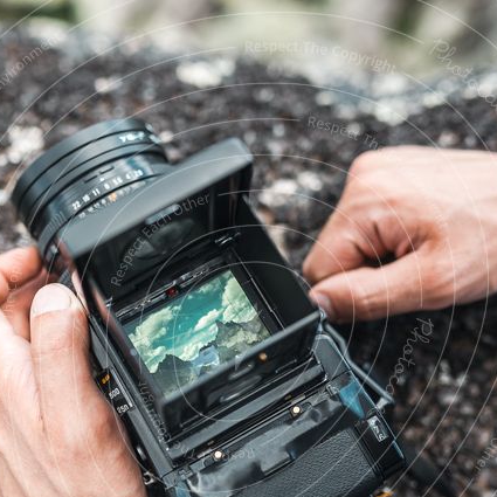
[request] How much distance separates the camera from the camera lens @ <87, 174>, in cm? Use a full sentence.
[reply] The range from the camera to the camera lens @ <87, 174> is 43.9 centimeters.
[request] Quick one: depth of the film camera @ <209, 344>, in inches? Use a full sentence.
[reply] The film camera @ <209, 344> is at a depth of 17.5 inches.
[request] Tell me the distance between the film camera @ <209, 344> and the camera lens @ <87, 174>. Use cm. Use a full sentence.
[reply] The straight-line distance between the film camera @ <209, 344> and the camera lens @ <87, 174> is 8.5 centimeters.
